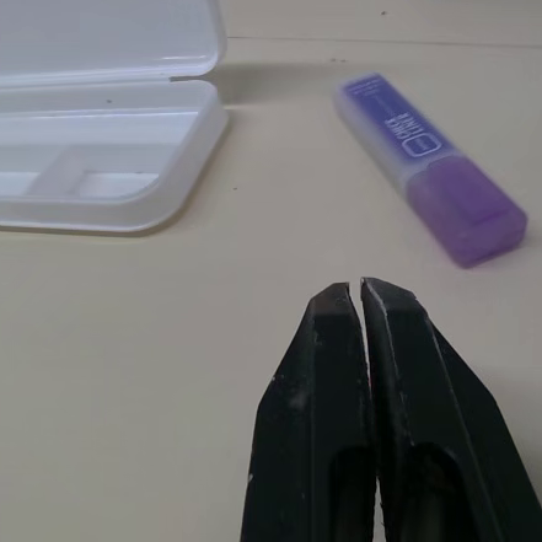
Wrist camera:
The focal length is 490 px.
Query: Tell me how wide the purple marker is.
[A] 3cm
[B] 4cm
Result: [A] 3cm
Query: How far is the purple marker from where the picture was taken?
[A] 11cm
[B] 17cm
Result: [B] 17cm
